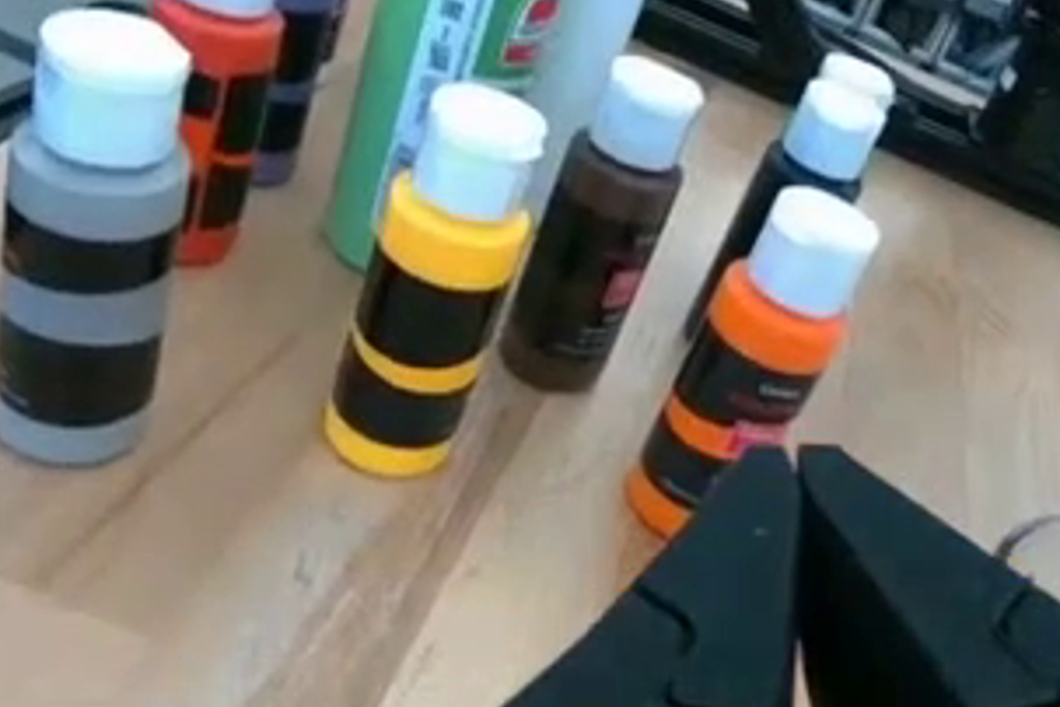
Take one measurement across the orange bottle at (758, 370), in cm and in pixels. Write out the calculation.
Real span: about 3.0 cm
Edges: (698, 340), (805, 394)
Span in pixels = sqrt((805 - 698)^2 + (394 - 340)^2) = 120 px
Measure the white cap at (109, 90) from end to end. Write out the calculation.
Real span: about 3.1 cm
Edges: (100, 167), (120, 10)
Span in pixels = sqrt((120 - 100)^2 + (167 - 10)^2) = 158 px
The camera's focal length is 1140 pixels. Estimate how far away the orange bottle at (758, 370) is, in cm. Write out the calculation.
Depth = focal length * real span / span in pixels = 1140 * 3.0 / 120 = 28.5 cm
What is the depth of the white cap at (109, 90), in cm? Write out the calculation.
Depth = focal length * real span / span in pixels = 1140 * 3.1 / 158 = 22.4 cm
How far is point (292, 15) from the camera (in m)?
0.338
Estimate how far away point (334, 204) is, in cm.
35.6
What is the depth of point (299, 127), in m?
0.371
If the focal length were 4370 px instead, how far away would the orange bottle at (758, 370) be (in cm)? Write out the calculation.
Depth = focal length * real span / span in pixels = 4370 * 3.0 / 120 = 109.2 cm
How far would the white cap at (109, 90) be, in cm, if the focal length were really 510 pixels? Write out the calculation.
Depth = focal length * real span / span in pixels = 510 * 3.1 / 158 = 10.0 cm
